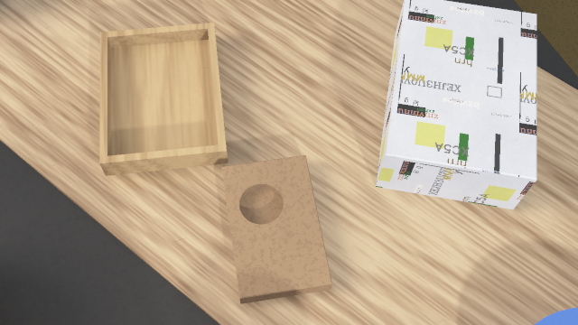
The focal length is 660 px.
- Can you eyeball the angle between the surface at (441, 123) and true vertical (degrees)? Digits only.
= 90
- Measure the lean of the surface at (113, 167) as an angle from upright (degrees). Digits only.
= 0
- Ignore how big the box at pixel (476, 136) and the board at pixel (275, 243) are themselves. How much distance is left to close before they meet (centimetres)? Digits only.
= 3.8
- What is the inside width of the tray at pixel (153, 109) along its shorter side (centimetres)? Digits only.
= 6.4
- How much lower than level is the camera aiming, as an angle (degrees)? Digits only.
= 62
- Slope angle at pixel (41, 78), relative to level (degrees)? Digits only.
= 0
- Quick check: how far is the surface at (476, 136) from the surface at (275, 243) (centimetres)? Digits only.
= 12.5
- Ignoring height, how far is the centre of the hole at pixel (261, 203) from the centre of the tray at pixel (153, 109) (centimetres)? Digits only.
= 9.7
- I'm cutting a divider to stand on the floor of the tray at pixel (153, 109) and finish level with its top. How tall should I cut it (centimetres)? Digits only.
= 1.1
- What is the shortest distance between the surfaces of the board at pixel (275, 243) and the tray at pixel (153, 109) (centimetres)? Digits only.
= 0.7
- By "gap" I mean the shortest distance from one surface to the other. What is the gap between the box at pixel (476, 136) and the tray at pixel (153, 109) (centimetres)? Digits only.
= 8.9
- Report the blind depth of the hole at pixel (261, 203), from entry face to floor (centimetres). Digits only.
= 0.6
